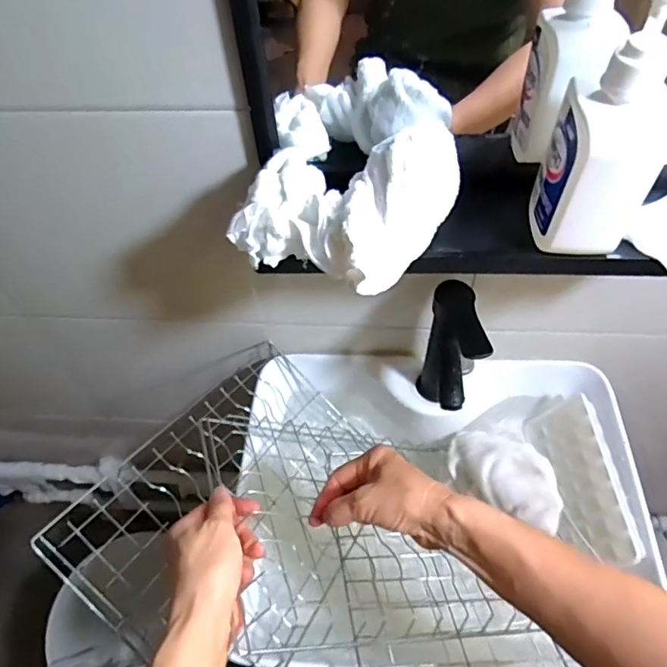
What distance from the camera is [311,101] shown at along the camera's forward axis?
1.701 feet

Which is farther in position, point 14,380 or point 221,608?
point 14,380

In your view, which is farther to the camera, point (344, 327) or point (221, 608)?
point (344, 327)

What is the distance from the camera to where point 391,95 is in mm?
452

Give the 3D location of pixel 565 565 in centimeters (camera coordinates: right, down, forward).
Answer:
(15.7, 15.7, 34.7)

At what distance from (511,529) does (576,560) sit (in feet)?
0.146

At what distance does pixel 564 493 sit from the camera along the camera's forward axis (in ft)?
2.114

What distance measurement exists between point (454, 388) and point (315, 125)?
29.8 centimetres

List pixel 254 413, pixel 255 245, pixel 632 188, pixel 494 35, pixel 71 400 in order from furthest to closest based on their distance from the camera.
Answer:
pixel 71 400 > pixel 494 35 > pixel 254 413 > pixel 255 245 > pixel 632 188

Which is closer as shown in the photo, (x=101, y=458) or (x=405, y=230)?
(x=405, y=230)

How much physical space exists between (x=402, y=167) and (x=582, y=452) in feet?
1.485

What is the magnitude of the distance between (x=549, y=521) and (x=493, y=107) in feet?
1.708

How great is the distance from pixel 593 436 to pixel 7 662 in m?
1.380

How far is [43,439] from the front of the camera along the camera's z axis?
3.804ft

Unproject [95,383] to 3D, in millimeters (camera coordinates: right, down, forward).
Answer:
(-413, 87, 884)

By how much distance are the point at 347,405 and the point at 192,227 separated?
0.330 meters

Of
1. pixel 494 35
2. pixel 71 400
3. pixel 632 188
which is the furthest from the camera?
pixel 71 400

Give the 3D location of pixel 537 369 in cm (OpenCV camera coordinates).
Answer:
(29.3, 5.2, 73.2)

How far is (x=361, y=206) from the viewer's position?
38.1 cm

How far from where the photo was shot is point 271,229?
1.321ft

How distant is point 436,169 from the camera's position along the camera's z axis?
0.410m

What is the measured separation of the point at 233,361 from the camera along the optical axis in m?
0.765

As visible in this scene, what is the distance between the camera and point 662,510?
1130 millimetres
